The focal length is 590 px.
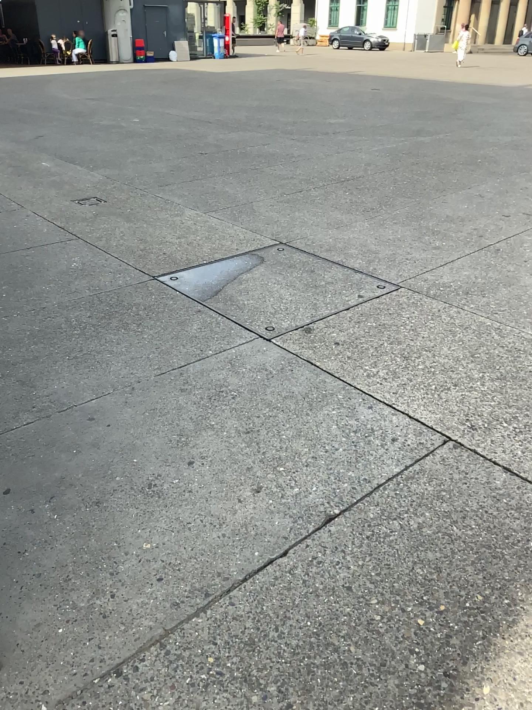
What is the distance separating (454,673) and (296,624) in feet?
1.44

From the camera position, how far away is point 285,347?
320 cm

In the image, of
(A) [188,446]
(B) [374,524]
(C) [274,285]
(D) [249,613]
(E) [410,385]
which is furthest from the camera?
(C) [274,285]

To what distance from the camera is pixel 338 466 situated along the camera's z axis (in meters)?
2.33

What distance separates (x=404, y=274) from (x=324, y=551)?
8.73 feet

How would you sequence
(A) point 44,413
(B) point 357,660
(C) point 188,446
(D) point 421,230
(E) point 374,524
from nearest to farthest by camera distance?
(B) point 357,660 → (E) point 374,524 → (C) point 188,446 → (A) point 44,413 → (D) point 421,230

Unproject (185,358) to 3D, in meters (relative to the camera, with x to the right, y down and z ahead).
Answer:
(-0.41, 0.05, 3.08)

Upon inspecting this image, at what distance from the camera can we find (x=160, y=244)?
462 centimetres

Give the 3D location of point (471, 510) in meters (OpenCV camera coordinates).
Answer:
(0.74, 0.58, 2.11)

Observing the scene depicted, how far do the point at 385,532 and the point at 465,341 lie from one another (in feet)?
5.35

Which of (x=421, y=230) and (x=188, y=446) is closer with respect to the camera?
(x=188, y=446)

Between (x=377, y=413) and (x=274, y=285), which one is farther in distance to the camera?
(x=274, y=285)

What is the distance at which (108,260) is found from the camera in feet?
14.1

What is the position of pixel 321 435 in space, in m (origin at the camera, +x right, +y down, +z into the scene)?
(0.24, 0.37, 2.50)

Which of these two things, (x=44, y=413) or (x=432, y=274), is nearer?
(x=44, y=413)

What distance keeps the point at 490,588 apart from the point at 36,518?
151 cm

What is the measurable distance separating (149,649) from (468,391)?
6.22 feet

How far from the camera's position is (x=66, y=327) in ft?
11.0

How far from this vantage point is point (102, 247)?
15.0ft

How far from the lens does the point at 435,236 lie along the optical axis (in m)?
4.88

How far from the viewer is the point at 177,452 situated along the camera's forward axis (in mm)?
2389

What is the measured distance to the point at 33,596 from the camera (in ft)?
5.78

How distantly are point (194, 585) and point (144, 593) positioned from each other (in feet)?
0.49
